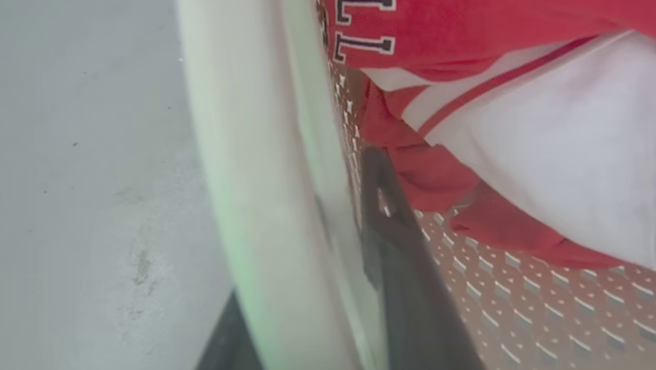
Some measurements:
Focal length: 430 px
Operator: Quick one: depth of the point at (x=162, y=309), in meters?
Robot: Roughly 0.261 m from the viewpoint.
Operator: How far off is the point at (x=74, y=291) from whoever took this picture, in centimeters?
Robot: Close to 25.5 cm.
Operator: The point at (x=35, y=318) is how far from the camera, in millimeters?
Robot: I'd say 262 mm.
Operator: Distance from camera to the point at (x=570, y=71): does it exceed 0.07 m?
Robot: yes
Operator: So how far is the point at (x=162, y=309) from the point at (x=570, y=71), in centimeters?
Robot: Estimated: 24.2 cm.
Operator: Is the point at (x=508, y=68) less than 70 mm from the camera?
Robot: no
